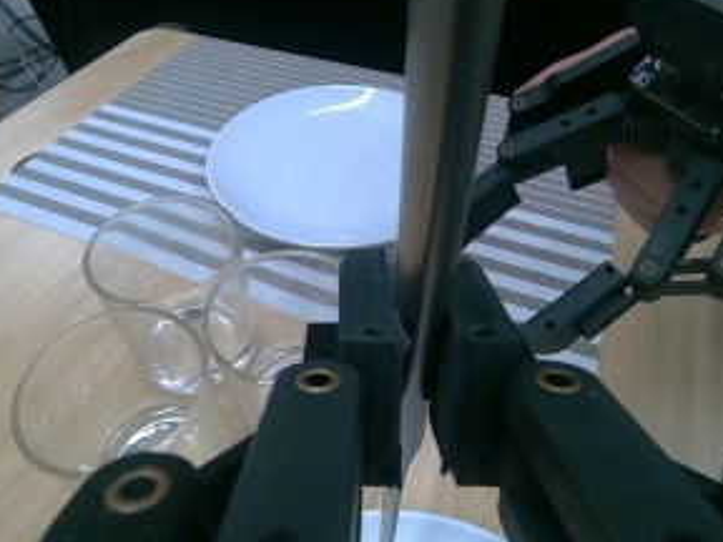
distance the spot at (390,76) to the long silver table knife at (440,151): 50 centimeters.
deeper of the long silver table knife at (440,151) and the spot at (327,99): The spot at (327,99).
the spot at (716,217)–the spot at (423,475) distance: 17 centimeters.
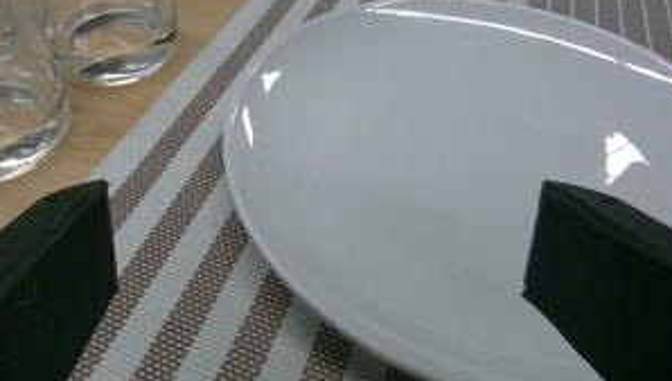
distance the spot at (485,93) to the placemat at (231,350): 16 centimeters.
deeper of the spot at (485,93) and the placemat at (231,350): The spot at (485,93).
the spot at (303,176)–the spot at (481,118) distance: 9 centimeters.
